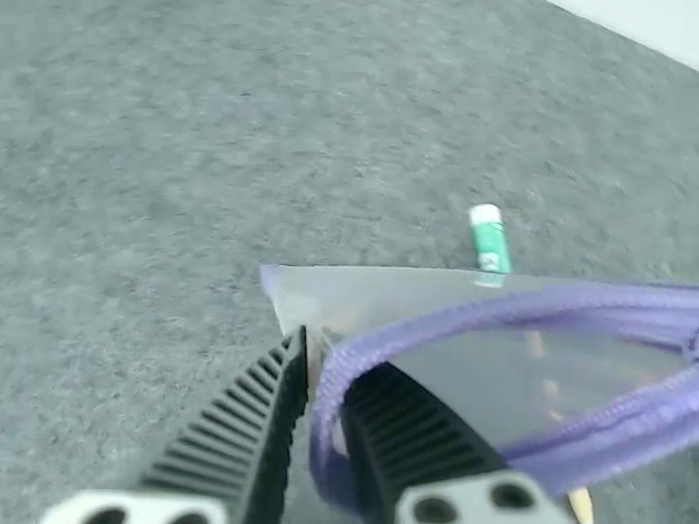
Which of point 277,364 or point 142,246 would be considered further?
point 142,246

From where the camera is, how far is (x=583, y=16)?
0.453 m

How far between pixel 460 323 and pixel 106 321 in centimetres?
23.7

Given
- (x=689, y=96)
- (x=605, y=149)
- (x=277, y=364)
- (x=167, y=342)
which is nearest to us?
(x=277, y=364)

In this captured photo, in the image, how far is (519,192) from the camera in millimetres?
365

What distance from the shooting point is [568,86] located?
0.415 m

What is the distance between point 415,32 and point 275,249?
0.229 metres

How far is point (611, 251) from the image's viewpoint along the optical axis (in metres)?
0.358

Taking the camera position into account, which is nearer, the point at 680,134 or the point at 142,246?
the point at 142,246

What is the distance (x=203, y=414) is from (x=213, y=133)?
0.275 meters

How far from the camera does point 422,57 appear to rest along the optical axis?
39.9cm

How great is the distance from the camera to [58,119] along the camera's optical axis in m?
0.322

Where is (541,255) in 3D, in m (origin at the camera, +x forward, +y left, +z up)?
(0.347, -0.136, 0.005)

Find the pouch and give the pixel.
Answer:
(513,360)

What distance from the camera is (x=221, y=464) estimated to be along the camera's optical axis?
8.4 centimetres

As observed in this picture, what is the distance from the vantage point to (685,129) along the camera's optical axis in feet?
1.379

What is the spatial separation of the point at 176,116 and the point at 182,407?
0.636 ft

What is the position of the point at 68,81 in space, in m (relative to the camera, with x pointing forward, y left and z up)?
(0.335, 0.189, 0.123)
